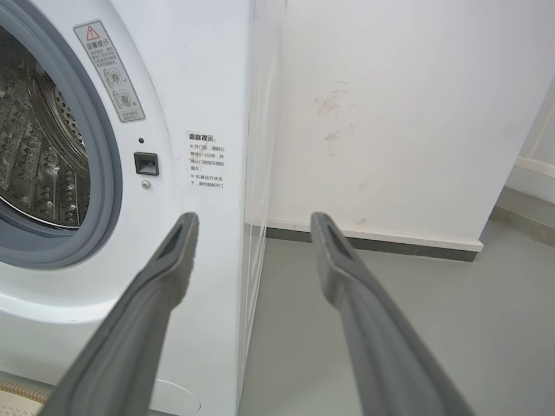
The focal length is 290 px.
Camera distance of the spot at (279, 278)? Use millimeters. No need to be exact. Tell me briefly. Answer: Roughly 857mm.
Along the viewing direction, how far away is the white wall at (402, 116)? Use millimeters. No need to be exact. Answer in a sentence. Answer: The camera is 805mm from the white wall at (402, 116).
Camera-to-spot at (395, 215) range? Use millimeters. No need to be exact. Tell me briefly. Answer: Roughly 945mm from the viewpoint.
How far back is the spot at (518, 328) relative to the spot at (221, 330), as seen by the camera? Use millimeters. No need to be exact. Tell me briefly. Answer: About 421mm.
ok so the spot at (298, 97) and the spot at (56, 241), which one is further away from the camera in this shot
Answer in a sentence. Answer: I think the spot at (298, 97).
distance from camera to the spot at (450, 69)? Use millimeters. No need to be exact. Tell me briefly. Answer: Looks like 739mm.
